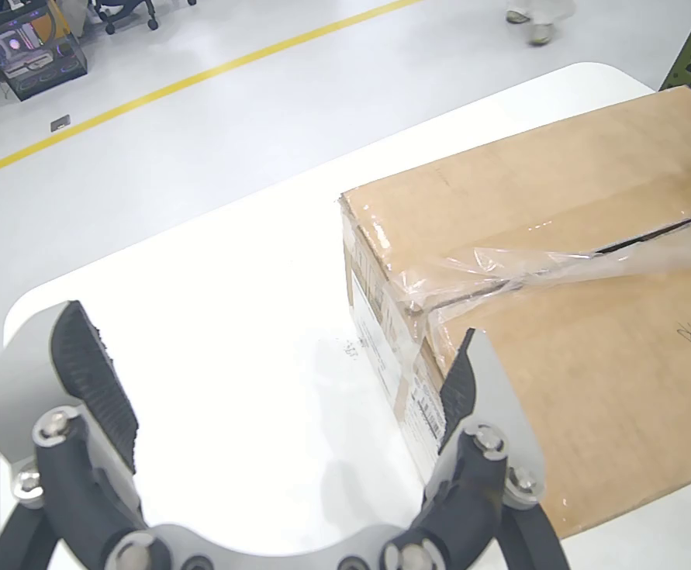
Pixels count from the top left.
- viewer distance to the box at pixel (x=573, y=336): 8.5 in
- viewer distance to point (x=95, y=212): 59.1 in
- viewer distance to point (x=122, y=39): 102.0 in
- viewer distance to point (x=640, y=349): 8.4 in
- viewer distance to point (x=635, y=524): 11.9 in
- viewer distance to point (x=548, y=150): 12.0 in
